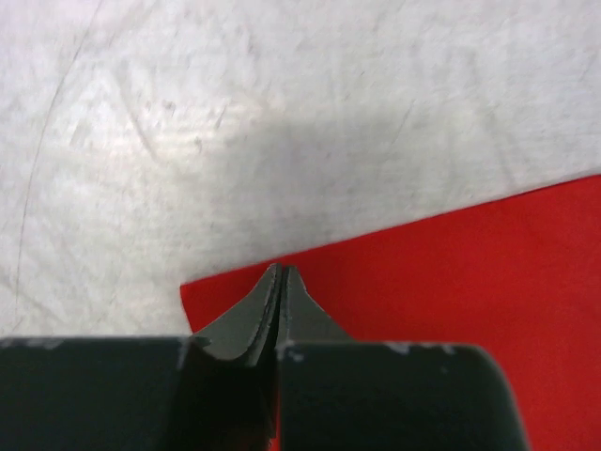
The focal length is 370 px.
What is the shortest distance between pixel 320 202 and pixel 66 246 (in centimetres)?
10.3

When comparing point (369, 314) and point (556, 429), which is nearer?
point (369, 314)

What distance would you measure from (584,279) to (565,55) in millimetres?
102

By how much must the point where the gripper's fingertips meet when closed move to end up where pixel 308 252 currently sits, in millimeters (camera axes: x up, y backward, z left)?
(8, -7, -9)

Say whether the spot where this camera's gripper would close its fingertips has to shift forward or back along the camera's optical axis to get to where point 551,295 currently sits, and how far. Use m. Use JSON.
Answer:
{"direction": "forward", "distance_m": 0.024}

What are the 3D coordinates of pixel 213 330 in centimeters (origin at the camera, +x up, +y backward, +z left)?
(-2.2, -8.2, 1.9)

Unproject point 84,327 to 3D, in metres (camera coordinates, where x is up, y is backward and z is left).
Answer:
(-0.040, -0.151, 0.088)

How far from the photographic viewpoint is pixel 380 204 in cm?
15.7

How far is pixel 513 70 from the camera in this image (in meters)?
0.154

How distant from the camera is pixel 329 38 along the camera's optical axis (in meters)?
0.143

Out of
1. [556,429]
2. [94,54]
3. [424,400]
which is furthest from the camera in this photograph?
[556,429]

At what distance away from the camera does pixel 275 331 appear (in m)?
0.087

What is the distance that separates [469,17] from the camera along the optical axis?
14.8cm

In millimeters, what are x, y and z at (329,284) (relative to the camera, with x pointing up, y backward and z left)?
(-23, -159, -13)

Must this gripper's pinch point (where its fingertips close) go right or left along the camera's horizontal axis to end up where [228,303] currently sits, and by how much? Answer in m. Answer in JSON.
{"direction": "left", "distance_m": 0.024}

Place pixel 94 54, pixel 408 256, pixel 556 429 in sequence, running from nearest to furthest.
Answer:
1. pixel 94 54
2. pixel 408 256
3. pixel 556 429

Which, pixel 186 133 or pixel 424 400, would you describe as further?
pixel 186 133

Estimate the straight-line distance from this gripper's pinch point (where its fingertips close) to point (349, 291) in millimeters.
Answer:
31

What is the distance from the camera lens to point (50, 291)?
0.481 feet

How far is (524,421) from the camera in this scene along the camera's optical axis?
187mm

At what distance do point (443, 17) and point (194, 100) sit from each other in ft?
0.342

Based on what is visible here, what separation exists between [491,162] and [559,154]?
0.108 ft

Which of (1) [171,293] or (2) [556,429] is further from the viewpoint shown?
(2) [556,429]

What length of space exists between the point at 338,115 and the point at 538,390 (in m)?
0.168

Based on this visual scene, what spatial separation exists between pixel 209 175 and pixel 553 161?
151 millimetres

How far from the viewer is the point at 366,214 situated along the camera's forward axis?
0.516 feet

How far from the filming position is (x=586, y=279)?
0.175m
